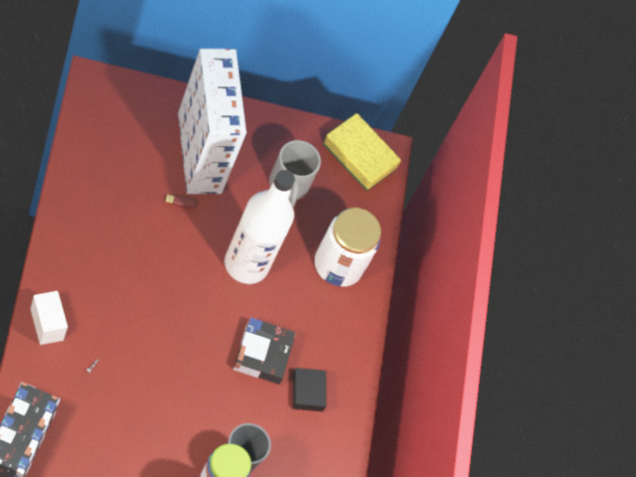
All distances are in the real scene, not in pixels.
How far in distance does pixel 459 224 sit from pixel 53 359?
685 mm

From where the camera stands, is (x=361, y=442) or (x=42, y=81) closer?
(x=361, y=442)

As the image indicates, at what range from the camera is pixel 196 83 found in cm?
347.4

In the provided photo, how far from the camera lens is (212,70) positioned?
342.8cm

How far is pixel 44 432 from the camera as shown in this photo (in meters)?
3.252

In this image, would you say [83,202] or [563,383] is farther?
[563,383]

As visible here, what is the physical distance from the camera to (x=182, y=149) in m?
3.594

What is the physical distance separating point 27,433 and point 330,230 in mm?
603

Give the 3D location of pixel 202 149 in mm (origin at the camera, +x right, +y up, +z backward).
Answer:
(-187, 144, -3434)

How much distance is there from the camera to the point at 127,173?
11.653ft

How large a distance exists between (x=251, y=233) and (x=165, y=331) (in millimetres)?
225

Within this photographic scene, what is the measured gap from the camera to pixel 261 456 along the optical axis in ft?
10.858

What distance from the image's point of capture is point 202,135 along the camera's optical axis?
3.433m

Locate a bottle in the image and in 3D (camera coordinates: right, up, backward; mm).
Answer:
(261, 231), at (-88, 12, -3347)

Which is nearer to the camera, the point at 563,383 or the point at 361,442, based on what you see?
the point at 361,442

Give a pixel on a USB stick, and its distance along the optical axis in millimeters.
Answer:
(181, 201), 3540 millimeters

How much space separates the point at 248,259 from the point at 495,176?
1.421 feet

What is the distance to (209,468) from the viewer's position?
320.7 centimetres

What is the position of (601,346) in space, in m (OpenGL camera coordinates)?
(0.627, -0.238, -4.701)
